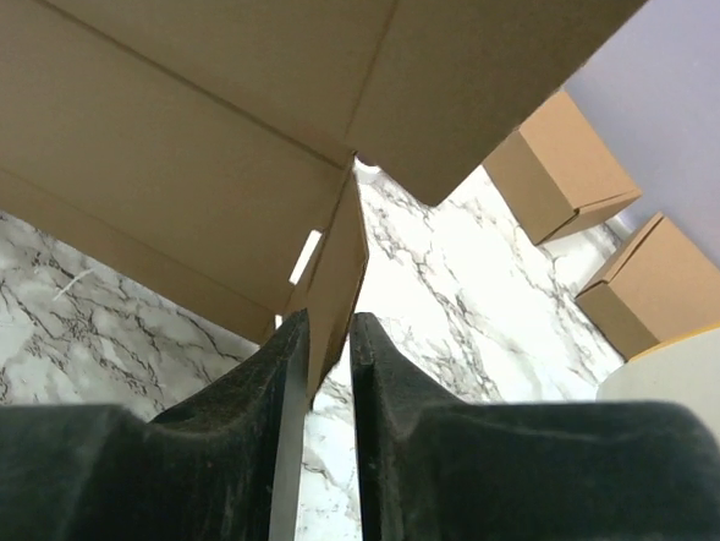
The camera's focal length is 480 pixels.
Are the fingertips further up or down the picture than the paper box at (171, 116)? down
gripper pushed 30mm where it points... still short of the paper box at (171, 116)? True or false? true
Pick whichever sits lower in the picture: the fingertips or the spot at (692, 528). the spot at (692, 528)
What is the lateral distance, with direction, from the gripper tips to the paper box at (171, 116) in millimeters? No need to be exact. left by 52mm
